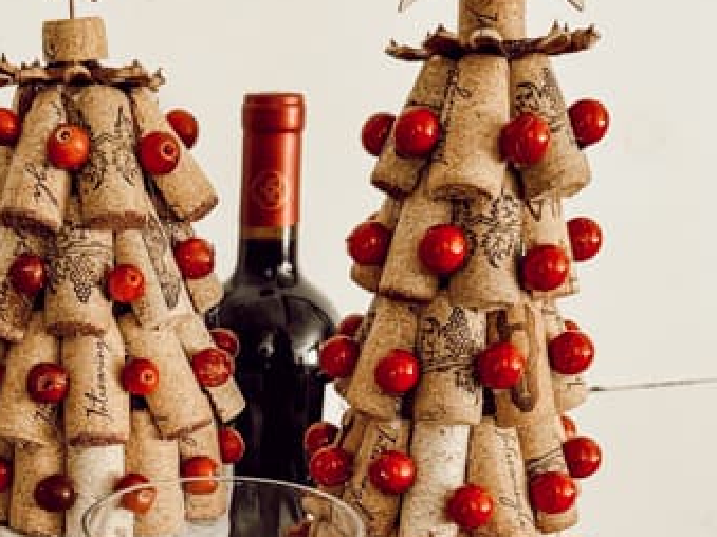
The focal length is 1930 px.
Which has more distance from the camera: the wine cork at (37, 170) or the dark wine bottle at (276, 294)?

the dark wine bottle

Guess how far the point at (565, 151) is from the lens.

563 mm

Is the point at (280, 140) less than 1000 mm from the camera? True or false?

true

I want to know how far the point at (506, 335) is from the camera.

578 mm

Camera-to-point at (616, 284) range?

1000 mm

